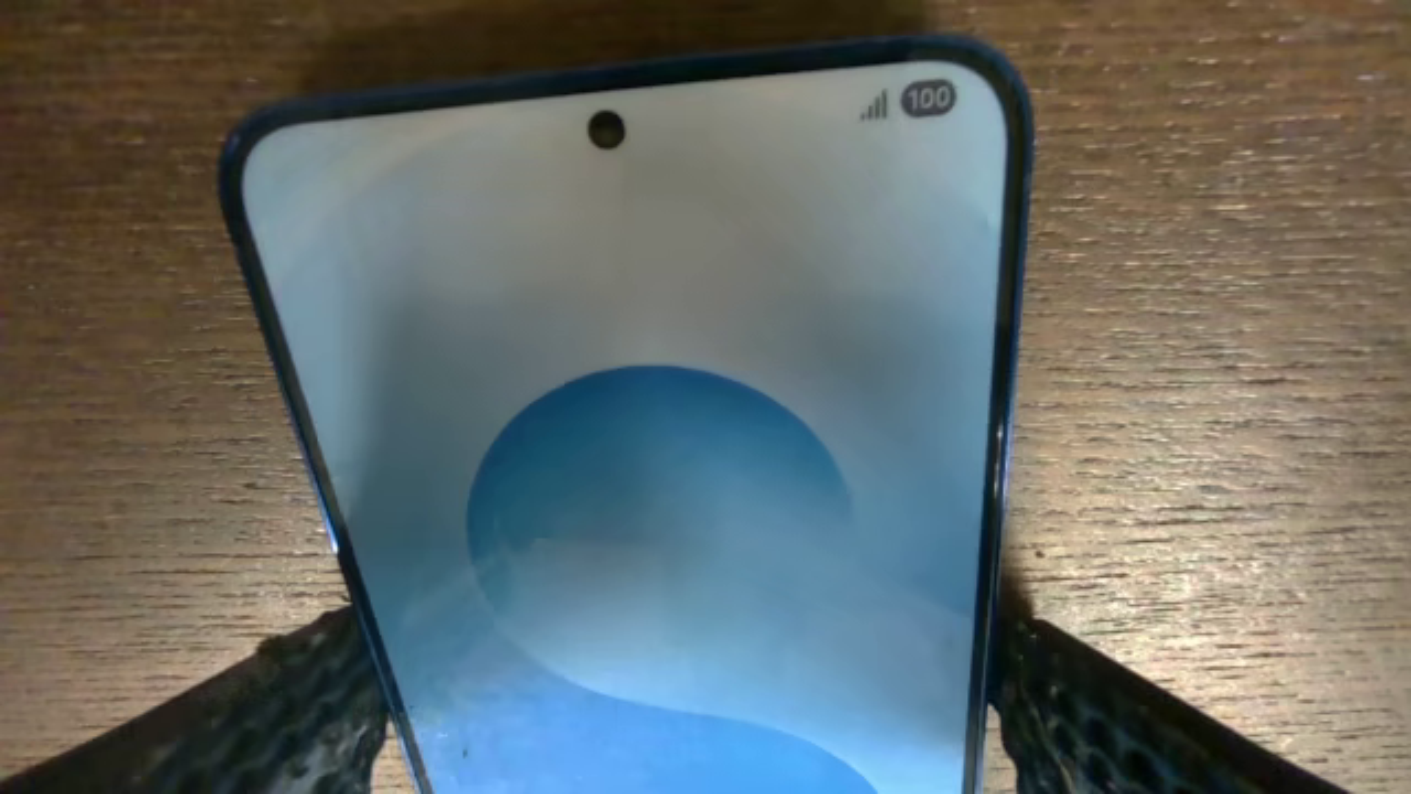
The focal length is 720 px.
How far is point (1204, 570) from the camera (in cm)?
9.2
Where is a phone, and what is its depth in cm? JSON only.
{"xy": [633, 283], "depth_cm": 7.0}
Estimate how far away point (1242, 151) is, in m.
0.07
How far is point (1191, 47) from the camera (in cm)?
7.1
